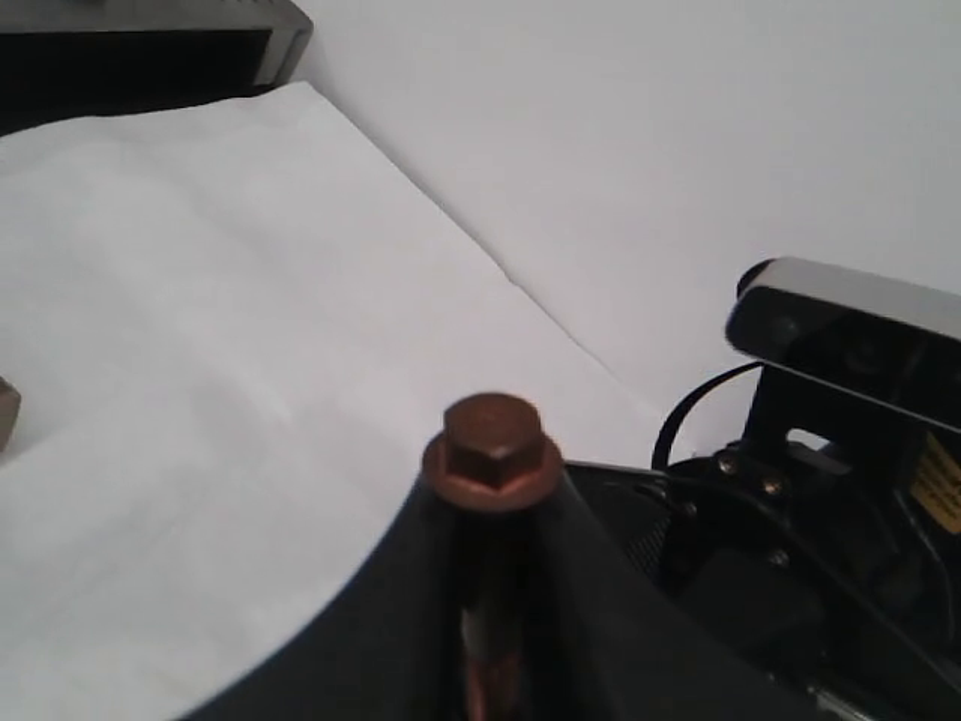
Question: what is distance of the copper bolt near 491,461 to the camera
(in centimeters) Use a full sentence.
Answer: The camera sees the copper bolt near 491,461 at a depth of 9.7 cm.

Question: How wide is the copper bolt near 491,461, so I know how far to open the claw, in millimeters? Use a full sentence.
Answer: Width-wise, the copper bolt near 491,461 comes in at 19 mm.

